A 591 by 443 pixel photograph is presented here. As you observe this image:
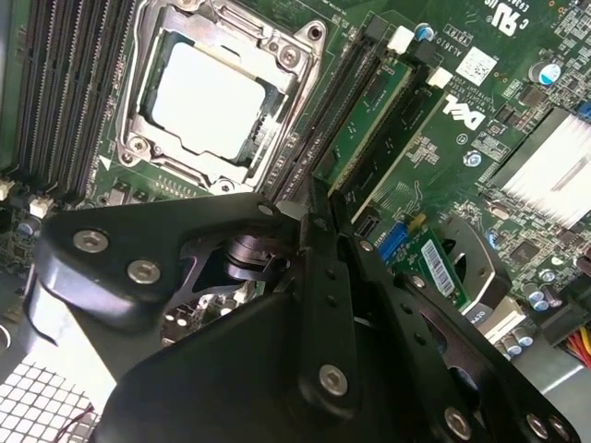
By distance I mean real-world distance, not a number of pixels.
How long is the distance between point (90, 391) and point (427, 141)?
0.16m

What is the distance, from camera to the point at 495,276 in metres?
0.13

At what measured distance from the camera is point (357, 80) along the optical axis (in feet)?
0.52

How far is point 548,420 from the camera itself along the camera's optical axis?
83mm

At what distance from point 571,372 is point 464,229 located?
0.423 ft

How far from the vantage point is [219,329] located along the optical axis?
0.07 metres

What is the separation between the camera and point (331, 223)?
13.8 cm

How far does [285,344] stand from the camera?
0.08 meters

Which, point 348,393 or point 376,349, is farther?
point 376,349

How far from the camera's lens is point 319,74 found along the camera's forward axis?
0.519ft

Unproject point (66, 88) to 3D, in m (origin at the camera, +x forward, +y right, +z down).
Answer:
(0.168, -0.106, -0.061)

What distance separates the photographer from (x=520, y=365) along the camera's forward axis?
0.23m

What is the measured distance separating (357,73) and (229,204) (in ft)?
0.29

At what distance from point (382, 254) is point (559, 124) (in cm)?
9.9

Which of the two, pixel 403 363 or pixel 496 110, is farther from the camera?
pixel 496 110

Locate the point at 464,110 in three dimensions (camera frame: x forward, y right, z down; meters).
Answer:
(0.164, 0.077, -0.049)

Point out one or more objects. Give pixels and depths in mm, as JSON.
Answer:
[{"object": "ram stick", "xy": [374, 115], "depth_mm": 153}, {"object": "processor socket", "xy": [207, 101], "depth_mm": 162}]

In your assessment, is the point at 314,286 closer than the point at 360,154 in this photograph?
Yes
